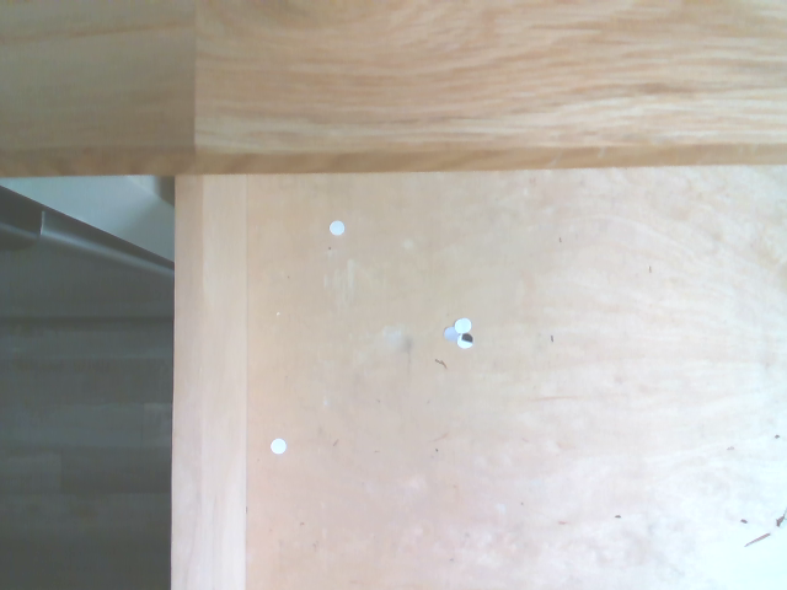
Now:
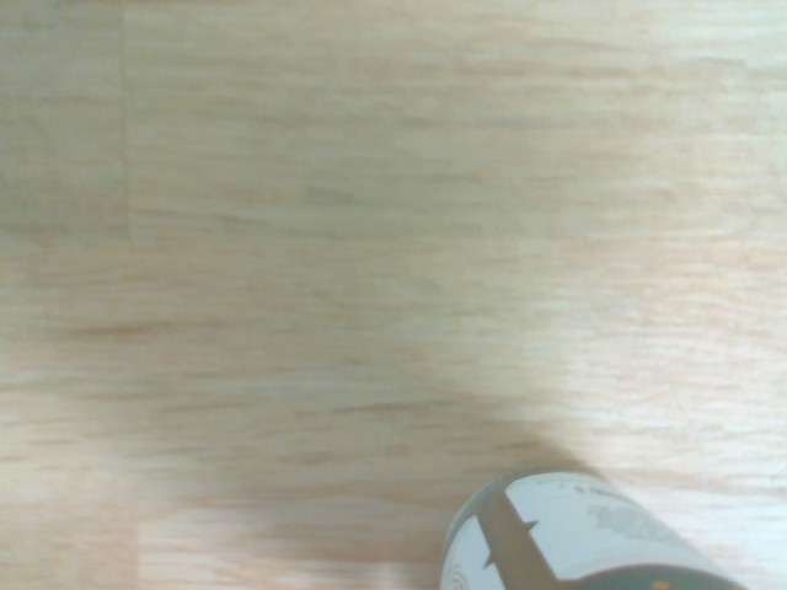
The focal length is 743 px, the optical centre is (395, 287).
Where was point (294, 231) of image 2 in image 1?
out of view
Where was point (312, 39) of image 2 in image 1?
out of view
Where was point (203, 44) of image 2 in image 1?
out of view
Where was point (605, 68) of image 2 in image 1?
out of view
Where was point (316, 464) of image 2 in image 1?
out of view
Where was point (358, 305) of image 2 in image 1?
out of view
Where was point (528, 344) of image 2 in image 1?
out of view
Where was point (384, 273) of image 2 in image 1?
out of view
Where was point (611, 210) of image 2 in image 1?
out of view
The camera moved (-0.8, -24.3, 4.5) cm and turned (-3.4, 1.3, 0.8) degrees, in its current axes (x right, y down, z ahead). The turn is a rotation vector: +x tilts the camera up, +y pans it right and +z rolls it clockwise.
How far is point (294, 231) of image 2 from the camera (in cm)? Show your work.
In image 1: out of view, so can't triangulate
Depth ≈ 15.3 cm
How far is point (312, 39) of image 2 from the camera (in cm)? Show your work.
In image 1: out of view, so can't triangulate
Depth ≈ 15.2 cm
